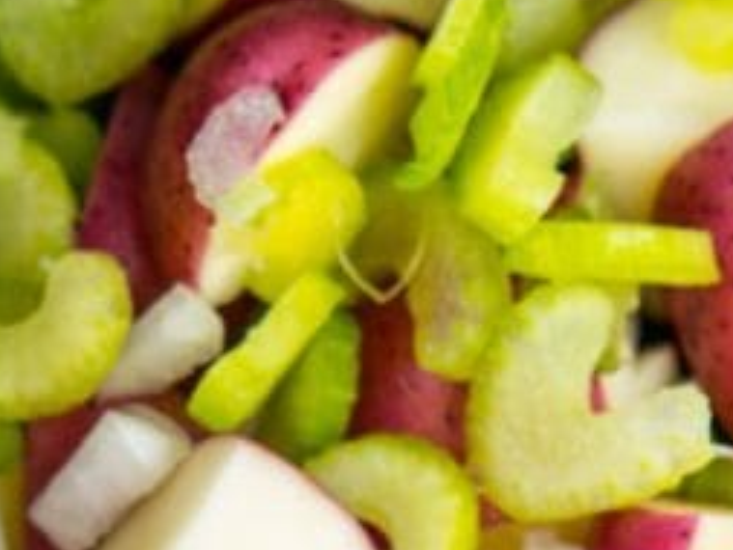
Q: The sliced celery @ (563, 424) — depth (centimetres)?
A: 49.3 centimeters.
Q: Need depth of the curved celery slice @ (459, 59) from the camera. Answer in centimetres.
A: 49.0 centimeters.
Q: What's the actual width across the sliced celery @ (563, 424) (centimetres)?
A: 2.5 centimeters.
